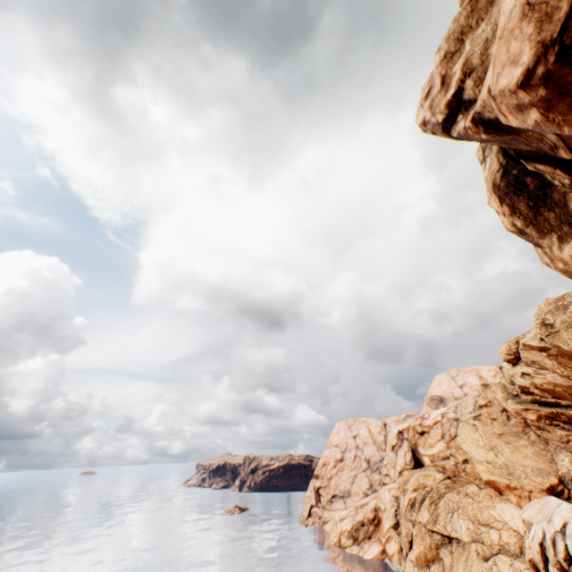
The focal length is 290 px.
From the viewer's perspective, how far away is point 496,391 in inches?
1715

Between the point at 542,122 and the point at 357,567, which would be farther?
the point at 357,567

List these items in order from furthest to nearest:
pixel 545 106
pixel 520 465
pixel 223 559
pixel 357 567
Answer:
1. pixel 223 559
2. pixel 357 567
3. pixel 520 465
4. pixel 545 106

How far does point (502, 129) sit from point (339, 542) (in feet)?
276

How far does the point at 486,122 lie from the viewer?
5906 millimetres

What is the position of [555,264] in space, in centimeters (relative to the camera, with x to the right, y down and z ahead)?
(727, -57, 771)

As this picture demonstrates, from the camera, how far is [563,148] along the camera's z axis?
16.2ft

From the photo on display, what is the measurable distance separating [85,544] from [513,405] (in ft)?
325

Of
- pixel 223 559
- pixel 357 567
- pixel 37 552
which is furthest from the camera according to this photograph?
pixel 37 552

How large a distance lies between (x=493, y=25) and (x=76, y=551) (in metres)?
104

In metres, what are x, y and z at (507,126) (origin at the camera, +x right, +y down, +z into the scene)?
(4.37, -3.15, 5.65)

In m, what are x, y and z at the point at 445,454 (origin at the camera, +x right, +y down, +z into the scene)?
(31.99, 33.78, 57.34)

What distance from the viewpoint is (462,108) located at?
6836 mm

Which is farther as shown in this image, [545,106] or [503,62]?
[503,62]

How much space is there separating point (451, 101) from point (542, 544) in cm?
4672

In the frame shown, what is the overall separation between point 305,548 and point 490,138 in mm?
83436

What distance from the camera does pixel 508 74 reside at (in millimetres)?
4012

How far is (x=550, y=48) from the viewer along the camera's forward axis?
3430 millimetres

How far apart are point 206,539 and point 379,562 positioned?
141 ft

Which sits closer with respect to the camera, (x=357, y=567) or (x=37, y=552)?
(x=357, y=567)

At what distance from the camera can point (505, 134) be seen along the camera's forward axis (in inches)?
231

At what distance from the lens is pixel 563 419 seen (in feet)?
108

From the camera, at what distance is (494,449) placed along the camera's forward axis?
1740 inches
